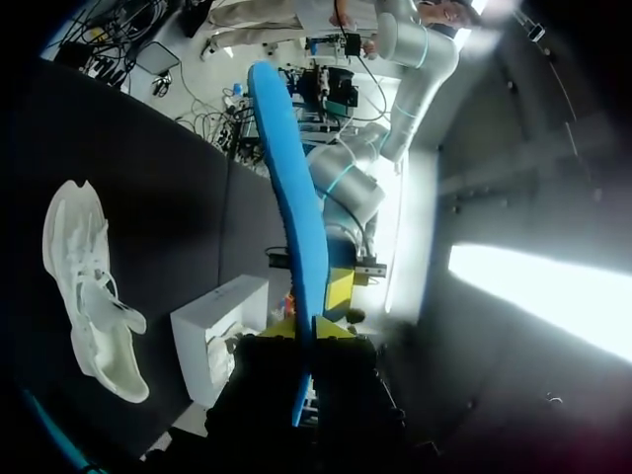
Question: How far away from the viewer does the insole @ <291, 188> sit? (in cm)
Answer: 9.6 cm

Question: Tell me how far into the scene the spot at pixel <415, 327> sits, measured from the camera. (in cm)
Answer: 436.3 cm

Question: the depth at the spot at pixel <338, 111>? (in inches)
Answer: 79.2 in

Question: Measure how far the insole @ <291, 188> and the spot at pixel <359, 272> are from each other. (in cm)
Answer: 16.8 cm

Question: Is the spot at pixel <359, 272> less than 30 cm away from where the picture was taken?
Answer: yes

